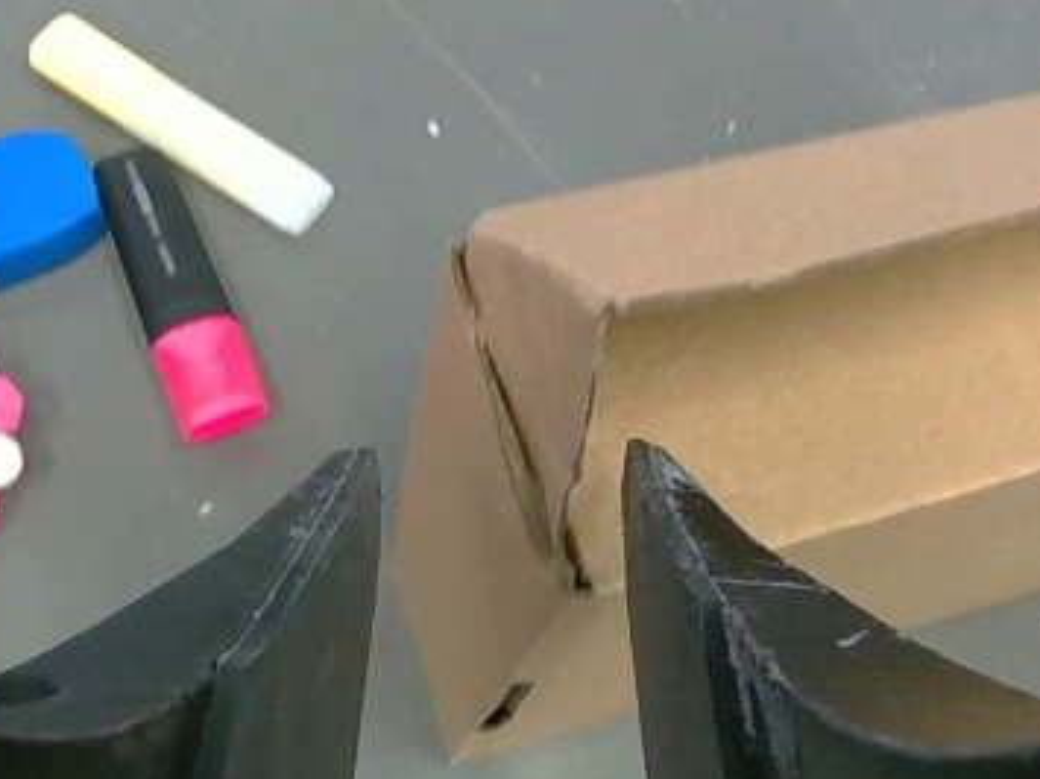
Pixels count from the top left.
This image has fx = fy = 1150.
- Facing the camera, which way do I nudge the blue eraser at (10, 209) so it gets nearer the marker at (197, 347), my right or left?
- Left
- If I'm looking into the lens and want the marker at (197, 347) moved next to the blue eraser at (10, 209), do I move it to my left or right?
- Right
